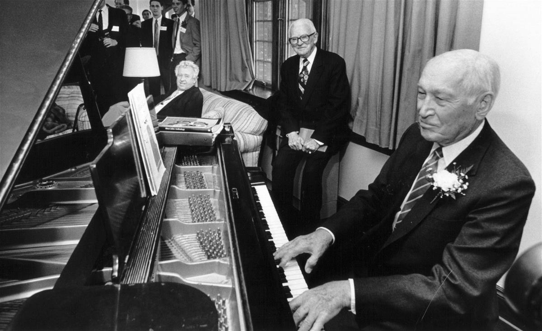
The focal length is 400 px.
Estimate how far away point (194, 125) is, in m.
2.305
